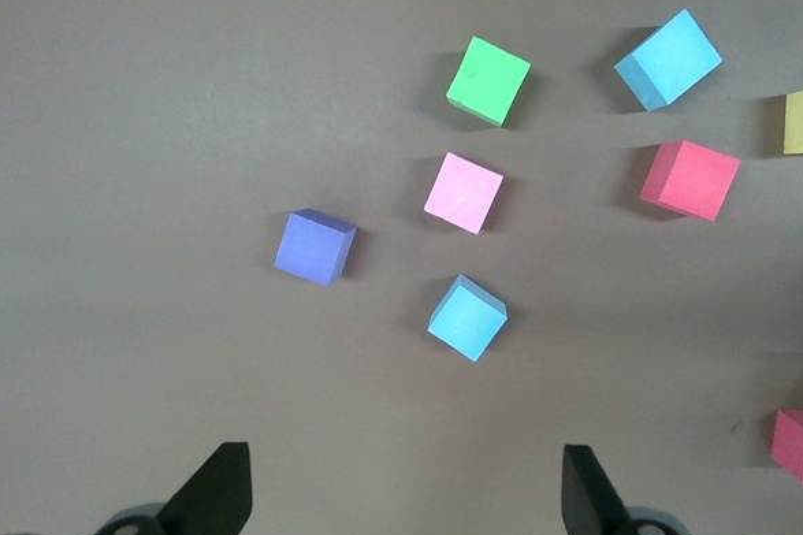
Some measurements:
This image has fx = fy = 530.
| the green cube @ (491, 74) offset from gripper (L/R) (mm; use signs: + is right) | 59 |
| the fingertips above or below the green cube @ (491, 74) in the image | below |
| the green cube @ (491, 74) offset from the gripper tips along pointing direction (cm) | 35.2 |
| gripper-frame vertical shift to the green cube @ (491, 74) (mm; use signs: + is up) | 220 |
